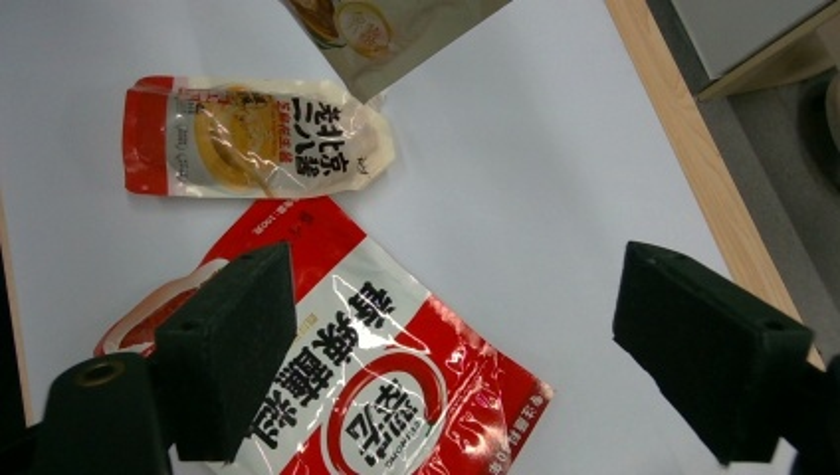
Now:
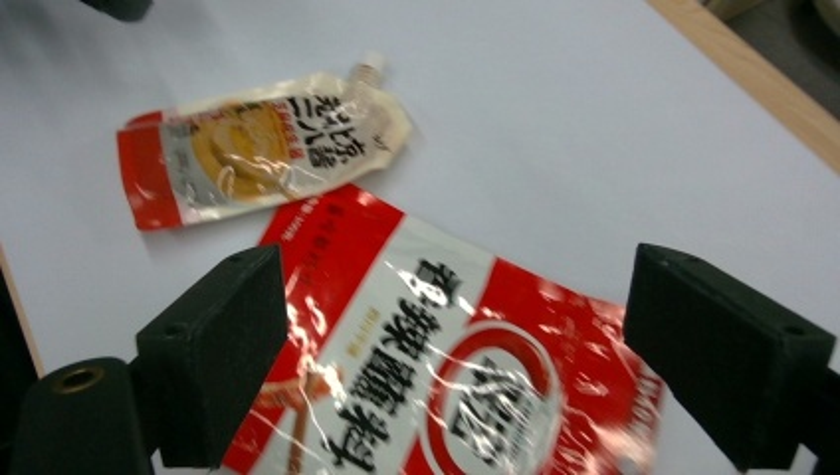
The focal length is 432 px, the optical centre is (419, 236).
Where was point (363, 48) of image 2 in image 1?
hidden
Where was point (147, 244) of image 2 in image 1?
[132, 205]
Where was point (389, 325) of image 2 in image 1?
[322, 331]
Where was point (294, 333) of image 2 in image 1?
hidden
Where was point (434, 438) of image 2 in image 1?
[332, 432]
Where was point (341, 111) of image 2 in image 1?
[337, 123]
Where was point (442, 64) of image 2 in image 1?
[443, 100]
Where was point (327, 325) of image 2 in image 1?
hidden
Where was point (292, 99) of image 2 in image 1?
[296, 100]
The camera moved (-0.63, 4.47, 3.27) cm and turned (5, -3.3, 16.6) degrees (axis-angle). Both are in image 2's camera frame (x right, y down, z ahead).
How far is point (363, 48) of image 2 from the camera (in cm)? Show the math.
In image 1: hidden, so can't triangulate
Estimated depth ≈ 31.2 cm
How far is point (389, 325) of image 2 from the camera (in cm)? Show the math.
In image 1: (322, 331)
Lens distortion: small
Without the rotation = (322, 331) rotated by (-5, 3.3, -16.6) degrees = (382, 391)
Disparity in y = 391 − 325 = 66 px
Pixels from centre = 391 − 236 = 155 px
Depth = (focal length × move down − pixels from centre × move ahead) ÷ disparity = (432 × 4.47 − 155 × 3.27) ÷ 66 = (1931.04 − 506.85) ÷ 66 = 1424.19 ÷ 66 = 21.6 cm
